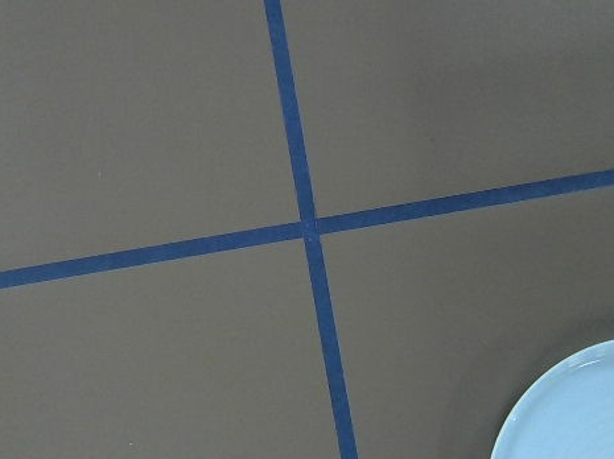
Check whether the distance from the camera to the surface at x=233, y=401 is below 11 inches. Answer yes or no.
no
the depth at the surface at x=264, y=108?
about 381 millimeters
